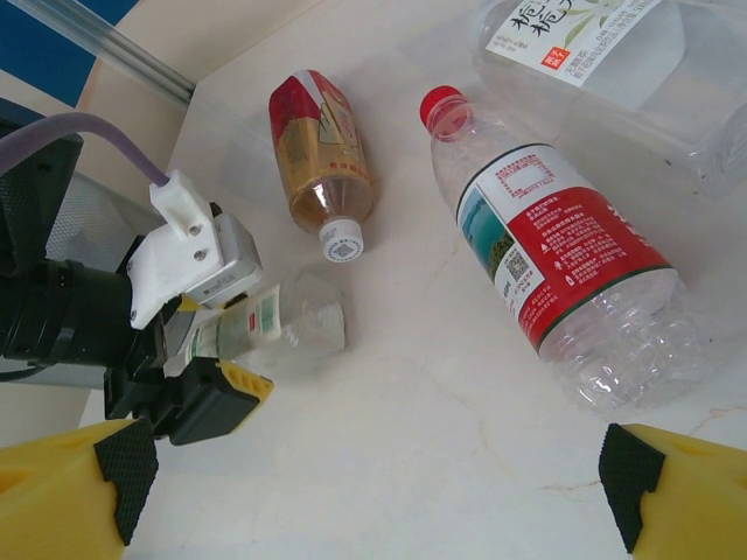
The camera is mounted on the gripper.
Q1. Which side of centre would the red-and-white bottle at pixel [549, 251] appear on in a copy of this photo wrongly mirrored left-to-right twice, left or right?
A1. right

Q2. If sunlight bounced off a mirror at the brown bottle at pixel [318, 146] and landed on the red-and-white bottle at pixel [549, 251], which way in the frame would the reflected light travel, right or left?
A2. right

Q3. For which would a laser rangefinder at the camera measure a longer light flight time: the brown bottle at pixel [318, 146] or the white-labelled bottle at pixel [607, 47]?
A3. the brown bottle

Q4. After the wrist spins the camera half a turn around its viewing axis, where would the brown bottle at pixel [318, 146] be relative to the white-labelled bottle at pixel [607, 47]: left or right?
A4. right

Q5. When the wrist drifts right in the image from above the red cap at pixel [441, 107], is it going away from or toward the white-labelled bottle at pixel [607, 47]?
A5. toward

